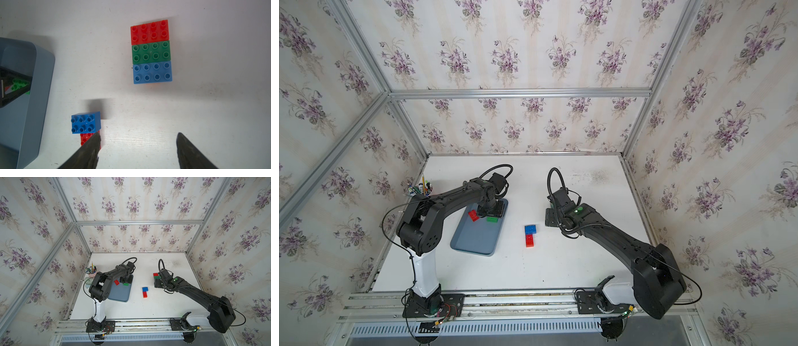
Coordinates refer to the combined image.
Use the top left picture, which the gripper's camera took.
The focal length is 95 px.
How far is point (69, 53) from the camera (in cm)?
22.8
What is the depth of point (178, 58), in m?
0.19
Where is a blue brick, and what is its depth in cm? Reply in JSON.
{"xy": [152, 72], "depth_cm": 15.6}
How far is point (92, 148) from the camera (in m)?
0.09
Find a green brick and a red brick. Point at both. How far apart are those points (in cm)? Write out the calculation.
Green brick: pixel (150, 51), depth ~ 15.9 cm
Red brick: pixel (149, 32), depth ~ 16.1 cm
Gap in the image plane ~ 3.2 cm
Depth gap = 16.1 - 15.9 = 0.2 cm
Straight-line distance = sqrt(gap in the image plane**2 + depth gap**2) = sqrt(3.2**2 + 0.2**2) = 3.2 cm
